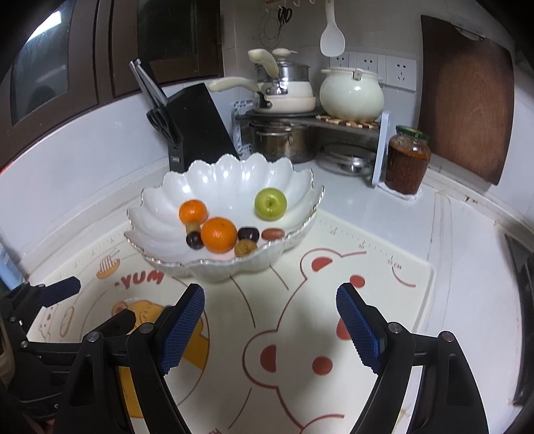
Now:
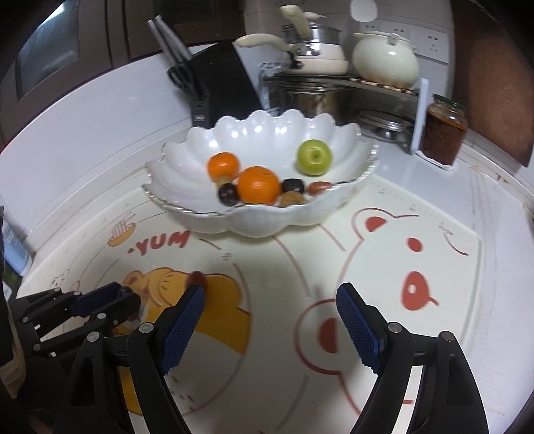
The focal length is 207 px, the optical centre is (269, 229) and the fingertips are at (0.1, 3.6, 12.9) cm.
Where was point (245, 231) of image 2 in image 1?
[205, 276]
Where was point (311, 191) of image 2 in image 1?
[263, 237]
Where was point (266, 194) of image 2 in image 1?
[223, 242]
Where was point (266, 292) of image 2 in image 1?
[223, 323]
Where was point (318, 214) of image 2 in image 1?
[268, 259]
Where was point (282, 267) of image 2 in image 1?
[236, 303]
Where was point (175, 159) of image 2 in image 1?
[152, 204]
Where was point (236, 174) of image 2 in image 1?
[203, 220]
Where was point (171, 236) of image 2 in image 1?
[149, 273]
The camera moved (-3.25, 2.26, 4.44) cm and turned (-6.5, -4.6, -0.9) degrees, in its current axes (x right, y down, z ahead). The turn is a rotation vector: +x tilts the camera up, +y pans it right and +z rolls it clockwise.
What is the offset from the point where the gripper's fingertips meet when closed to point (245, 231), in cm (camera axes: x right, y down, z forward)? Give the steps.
Same point in image 1: (205, 276)
Lens distortion: too large to triangulate
Estimated depth ~ 16.7 cm
Right of the camera = (x - centre x) * depth / focal length = (245 - 269) * 16.7 / 207 = -1.9 cm
Down from the camera = (y - centre y) * depth / focal length = (231 - 229) * 16.7 / 207 = 0.2 cm
Offset = (right, down, depth) - fingertips = (-1.9, 0.2, 16.7) - (0.1, 3.6, 12.9) = (-2.0, -3.4, 3.8) cm
Between the fingers? no
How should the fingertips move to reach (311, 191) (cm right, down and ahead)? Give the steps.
Same point in image 1: (263, 237)
Lens distortion: small
With the camera's turn undone = (263, 237) rotated by (6.5, 4.6, 0.9) degrees = (280, 214)
Shift in x = 280 - 311 = -31 px
Pixels from centre = 280 - 269 = 11 px
Depth = (focal length * move right - pixels from centre * move ahead) / shift = (207 * (-3.25) - 11 * 4.44) / (-31) = (-672.75 - 48.84) / (-31) = -721.59 / (-31) = 23.3 cm
Right of the camera ~ 4.8 cm
Down from the camera ~ -4.5 cm
Offset = (right, down, depth) - fingertips = (4.8, -4.5, 23.3) - (0.1, 3.6, 12.9) = (4.7, -8.1, 10.4) cm
Between the fingers? no
